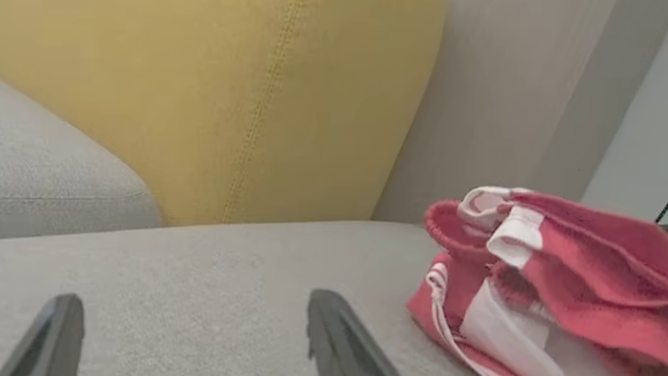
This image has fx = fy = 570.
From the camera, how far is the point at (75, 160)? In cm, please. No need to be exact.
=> 53 cm
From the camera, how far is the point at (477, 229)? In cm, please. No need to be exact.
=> 32 cm
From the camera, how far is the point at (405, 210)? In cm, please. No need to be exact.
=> 85 cm
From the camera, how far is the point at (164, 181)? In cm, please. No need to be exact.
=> 65 cm
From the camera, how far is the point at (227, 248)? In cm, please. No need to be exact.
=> 36 cm
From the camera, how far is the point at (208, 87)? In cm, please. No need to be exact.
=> 62 cm
